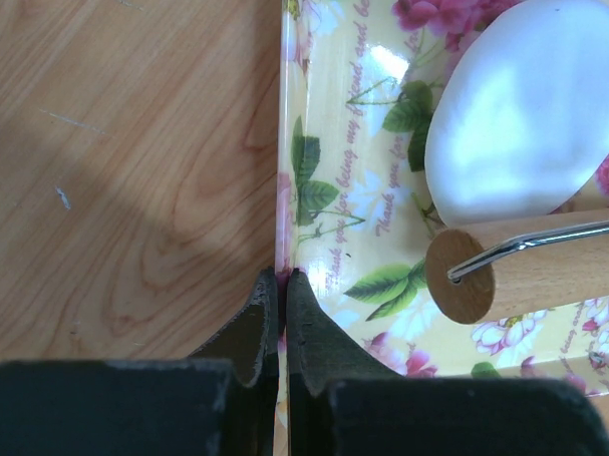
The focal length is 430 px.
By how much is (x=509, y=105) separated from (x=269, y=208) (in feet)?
0.269

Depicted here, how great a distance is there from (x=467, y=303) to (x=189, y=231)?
3.51 inches

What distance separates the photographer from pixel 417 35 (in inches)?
5.34

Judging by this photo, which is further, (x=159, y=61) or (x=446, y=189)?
(x=446, y=189)

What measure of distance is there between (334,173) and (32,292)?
0.103m

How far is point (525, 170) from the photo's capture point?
0.481 ft

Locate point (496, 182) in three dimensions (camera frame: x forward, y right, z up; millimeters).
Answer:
(145, 63, 15)

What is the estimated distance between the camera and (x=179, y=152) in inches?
5.16

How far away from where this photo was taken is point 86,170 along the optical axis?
12.5 centimetres

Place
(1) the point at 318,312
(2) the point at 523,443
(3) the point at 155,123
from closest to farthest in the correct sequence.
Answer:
(2) the point at 523,443
(1) the point at 318,312
(3) the point at 155,123

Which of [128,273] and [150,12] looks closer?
[150,12]

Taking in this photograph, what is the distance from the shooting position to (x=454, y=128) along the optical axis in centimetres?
13.5

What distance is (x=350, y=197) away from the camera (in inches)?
5.82

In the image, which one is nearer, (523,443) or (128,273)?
(523,443)

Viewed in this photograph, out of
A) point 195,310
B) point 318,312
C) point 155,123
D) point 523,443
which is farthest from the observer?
point 195,310

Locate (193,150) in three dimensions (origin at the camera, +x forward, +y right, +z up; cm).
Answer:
(13.2, -3.4, 2.4)

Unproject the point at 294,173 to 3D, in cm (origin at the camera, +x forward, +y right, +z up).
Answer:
(13.8, -0.3, 1.7)

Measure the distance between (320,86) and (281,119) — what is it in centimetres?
1.7

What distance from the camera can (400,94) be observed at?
0.461ft

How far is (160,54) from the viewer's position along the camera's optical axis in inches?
4.76

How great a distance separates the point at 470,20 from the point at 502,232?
0.068 m

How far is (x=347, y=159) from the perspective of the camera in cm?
14.3
